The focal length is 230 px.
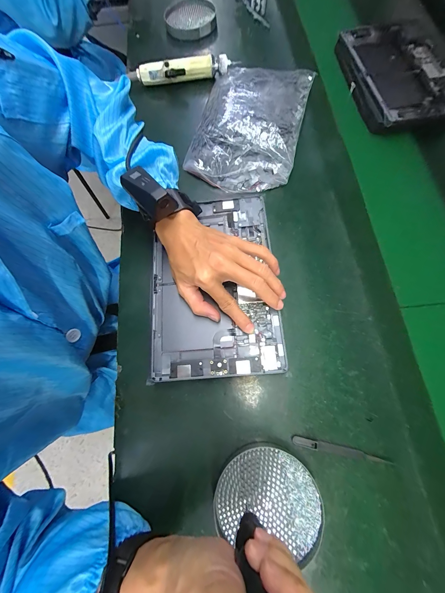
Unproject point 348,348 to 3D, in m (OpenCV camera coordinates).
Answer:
(0.168, 0.069, 0.311)

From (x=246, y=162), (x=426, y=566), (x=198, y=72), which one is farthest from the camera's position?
(x=198, y=72)

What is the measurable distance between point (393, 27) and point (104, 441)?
154.9 centimetres

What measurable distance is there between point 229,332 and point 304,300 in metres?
0.12

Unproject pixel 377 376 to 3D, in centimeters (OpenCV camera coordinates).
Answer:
(19.6, 10.1, 29.7)

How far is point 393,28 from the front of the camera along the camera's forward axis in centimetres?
47.7

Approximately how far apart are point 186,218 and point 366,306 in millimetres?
275

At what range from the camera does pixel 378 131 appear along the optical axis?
0.42 m

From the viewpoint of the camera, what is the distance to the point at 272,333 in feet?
0.97

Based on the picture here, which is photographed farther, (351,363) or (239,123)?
(239,123)

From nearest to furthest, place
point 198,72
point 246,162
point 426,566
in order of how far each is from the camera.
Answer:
point 426,566 < point 246,162 < point 198,72

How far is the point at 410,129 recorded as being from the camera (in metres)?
0.41

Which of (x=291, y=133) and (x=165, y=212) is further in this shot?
(x=291, y=133)

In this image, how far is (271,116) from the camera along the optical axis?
39.9cm

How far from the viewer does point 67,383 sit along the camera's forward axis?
0.994 ft

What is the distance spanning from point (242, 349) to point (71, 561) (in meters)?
0.25

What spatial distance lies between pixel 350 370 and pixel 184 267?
0.25 m

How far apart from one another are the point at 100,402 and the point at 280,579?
0.39 meters

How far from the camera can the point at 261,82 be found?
432mm

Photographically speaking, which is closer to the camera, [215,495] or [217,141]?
[215,495]

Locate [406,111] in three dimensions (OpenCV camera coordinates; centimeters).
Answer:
(31.9, -32.1, 40.5)

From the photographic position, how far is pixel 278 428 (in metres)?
0.28

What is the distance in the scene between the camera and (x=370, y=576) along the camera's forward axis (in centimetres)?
24.3
